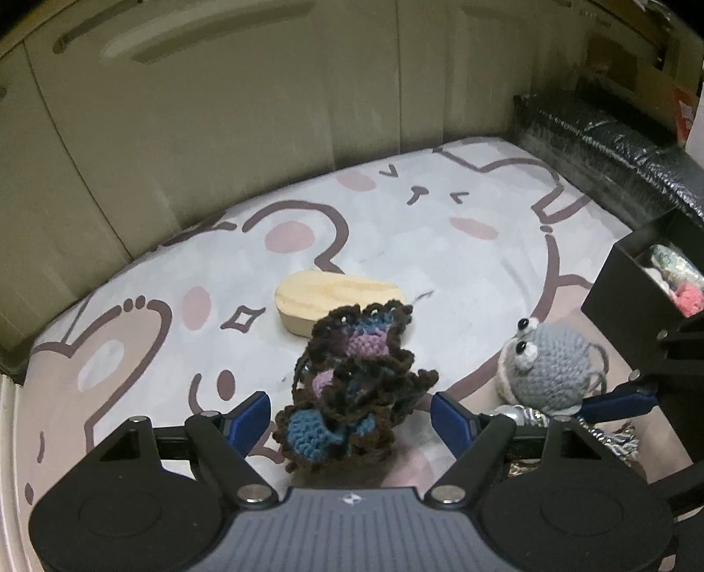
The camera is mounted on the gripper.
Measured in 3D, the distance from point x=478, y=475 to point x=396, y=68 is thirty-eight centimetres.
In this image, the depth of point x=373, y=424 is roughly thirteen centimetres.
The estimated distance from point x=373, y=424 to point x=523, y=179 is thirty-six centimetres.
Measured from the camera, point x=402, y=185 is thirty-three centimetres away.
